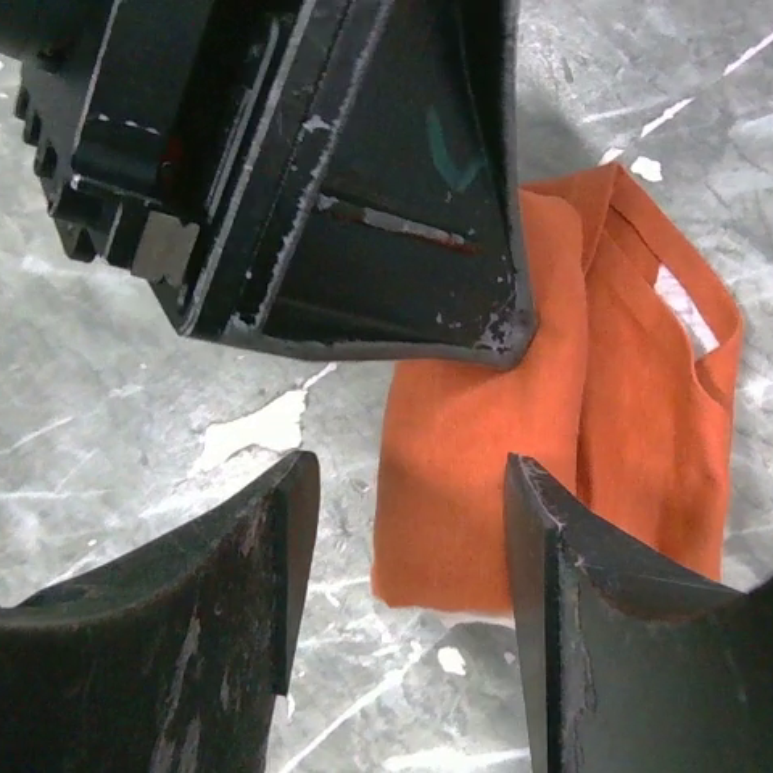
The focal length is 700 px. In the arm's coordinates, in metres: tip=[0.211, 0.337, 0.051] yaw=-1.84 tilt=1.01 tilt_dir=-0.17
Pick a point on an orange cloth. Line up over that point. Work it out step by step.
Orange cloth: at (609, 406)
Where the gripper would land: (425, 471)
Offset right in the image ≈ 0.044 m
Offset up in the image ≈ 0.017 m
Image right, in the arm's axes = (cos(yaw), sin(yaw)) = (cos(-1.84), sin(-1.84)) = (-0.266, -0.964)
Image up, in the arm's axes = (-sin(yaw), cos(yaw)) = (0.964, -0.266)
Move = offset right × image right + offset up × image up = 0.044 × (-0.266, -0.964) + 0.017 × (0.964, -0.266) = (0.005, -0.047) m
Target = tip + move = (0.211, 0.337) + (0.005, -0.047) = (0.216, 0.290) m
Distance to move = √(0.005² + (-0.047)²) = 0.047 m
Lined up before the move (within 0.02 m)? 0.047 ≥ 0.02, so no
